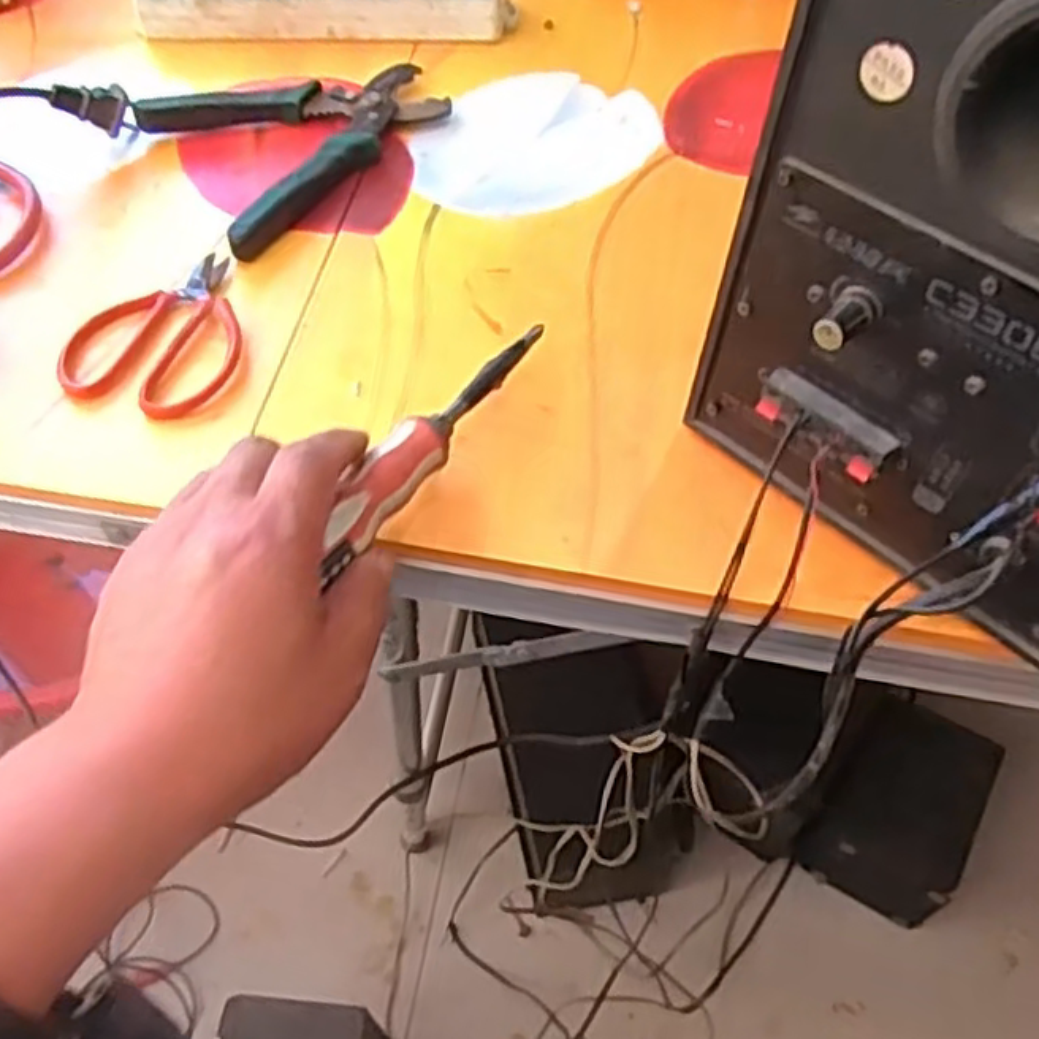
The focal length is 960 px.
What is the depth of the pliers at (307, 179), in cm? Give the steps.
Opposite edges: (234, 258), (449, 99)
True span across the line of sight ≈ 14.8 cm
Span in pixels = √((449 − 234)² + (258 − 99)²) = 267 px
Depth = focal length × true span ÷ span in pixels = 960 × 14.8 ÷ 267 = 53.2 cm
